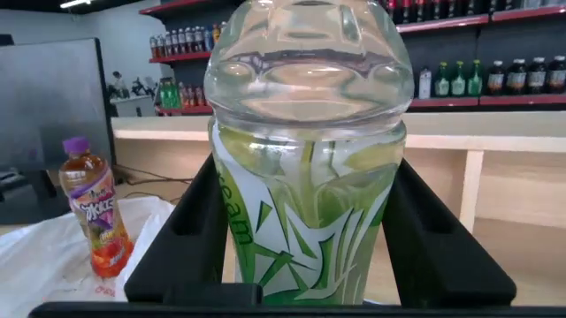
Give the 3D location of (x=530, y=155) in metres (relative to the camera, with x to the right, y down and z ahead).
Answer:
(0.360, -0.004, 0.409)

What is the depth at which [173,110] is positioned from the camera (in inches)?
83.03

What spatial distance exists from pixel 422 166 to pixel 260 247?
1.532 ft

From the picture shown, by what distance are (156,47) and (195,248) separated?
230.5cm

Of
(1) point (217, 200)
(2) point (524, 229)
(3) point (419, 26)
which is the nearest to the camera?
(1) point (217, 200)

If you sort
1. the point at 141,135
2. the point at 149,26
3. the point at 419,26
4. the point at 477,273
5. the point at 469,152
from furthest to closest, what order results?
the point at 149,26, the point at 419,26, the point at 141,135, the point at 469,152, the point at 477,273

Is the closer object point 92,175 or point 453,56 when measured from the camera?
point 92,175

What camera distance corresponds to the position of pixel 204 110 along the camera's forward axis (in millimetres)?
2149

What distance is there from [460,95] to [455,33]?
0.39 meters

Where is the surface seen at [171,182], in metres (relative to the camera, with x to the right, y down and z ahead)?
(-0.295, 0.067, 0.774)

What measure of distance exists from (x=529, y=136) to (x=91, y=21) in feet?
14.73

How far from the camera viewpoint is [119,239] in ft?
1.43

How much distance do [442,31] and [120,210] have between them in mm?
1945

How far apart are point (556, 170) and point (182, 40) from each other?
2.08 metres

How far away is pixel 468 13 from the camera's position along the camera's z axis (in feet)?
4.91

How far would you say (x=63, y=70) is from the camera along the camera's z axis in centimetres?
63.6

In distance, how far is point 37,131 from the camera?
672 millimetres

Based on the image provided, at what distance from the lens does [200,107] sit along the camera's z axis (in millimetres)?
2181

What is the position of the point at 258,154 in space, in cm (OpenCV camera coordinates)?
(-0.6, -0.1, 8.1)

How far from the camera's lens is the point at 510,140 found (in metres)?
0.34

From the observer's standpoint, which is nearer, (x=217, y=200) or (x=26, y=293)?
(x=217, y=200)

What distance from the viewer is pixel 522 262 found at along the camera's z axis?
379mm

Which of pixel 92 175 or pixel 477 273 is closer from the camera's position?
pixel 477 273
